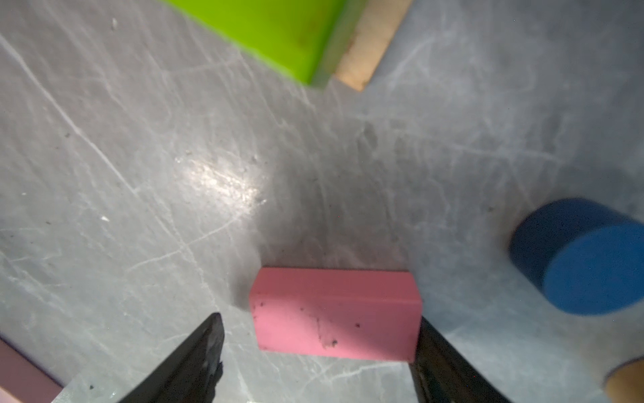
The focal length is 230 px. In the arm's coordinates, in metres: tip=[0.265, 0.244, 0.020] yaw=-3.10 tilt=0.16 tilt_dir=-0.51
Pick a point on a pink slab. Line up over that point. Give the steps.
Pink slab: pixel (334, 314)
Going straight down, the gripper lands at: (312, 324)
Offset right in the picture ≈ 0.010 m
Offset up in the picture ≈ 0.015 m
Picture right, in the arm's axes = (cos(yaw), sin(yaw)) = (cos(-3.10), sin(-3.10)) = (-0.999, -0.042)
Picture up, in the arm's axes = (-sin(yaw), cos(yaw)) = (0.042, -0.999)
Move = offset right × picture right + offset up × picture up = 0.010 × (-0.999, -0.042) + 0.015 × (0.042, -0.999) = (-0.009, -0.015) m
New position = tip + move = (0.265, 0.244) + (-0.009, -0.015) = (0.256, 0.229) m
Length of the move = √((-0.009)² + (-0.015)²) = 0.017 m
Lined up already (within 0.02 m)? 0.017 < 0.02, so yes
